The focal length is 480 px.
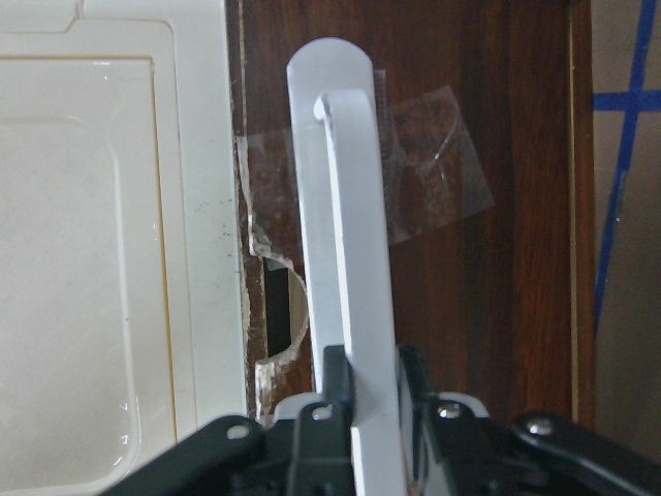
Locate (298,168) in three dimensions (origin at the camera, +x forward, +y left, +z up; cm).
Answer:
(16.6, 1.4, 2.7)

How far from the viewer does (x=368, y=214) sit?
145mm

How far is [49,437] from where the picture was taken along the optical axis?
0.259 metres

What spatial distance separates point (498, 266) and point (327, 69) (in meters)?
0.166

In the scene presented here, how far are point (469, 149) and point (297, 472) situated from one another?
226 mm

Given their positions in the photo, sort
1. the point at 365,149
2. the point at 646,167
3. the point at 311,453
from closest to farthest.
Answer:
the point at 311,453 < the point at 365,149 < the point at 646,167

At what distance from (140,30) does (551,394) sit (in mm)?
306

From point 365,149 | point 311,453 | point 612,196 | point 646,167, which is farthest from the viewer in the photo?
point 612,196

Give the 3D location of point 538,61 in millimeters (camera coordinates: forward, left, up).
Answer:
(275, -114, 105)

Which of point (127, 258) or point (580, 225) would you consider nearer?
point (127, 258)

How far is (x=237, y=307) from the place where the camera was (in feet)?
0.864

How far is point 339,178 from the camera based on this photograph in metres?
0.144

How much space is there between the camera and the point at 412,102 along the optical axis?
0.871ft

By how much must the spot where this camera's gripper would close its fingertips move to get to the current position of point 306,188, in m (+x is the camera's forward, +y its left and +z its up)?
(0.006, 0.023, 0.058)

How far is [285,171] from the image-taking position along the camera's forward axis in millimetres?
254

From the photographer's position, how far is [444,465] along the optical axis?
3.59 inches

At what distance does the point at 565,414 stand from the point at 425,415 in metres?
0.216

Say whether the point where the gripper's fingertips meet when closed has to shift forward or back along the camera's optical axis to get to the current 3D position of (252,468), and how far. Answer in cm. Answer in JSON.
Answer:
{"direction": "back", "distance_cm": 5.8}

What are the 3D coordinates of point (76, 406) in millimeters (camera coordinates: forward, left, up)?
(259, 141, -86)

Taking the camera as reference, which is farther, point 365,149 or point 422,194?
point 422,194

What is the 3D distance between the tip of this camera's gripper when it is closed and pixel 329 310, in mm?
24

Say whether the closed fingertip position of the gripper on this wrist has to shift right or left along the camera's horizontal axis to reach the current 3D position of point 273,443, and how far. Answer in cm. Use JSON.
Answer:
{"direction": "left", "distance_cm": 2.6}

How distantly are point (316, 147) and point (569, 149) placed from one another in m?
0.185

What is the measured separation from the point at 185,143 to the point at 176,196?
0.094ft

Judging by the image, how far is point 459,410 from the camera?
0.109 metres

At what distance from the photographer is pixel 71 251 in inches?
10.02
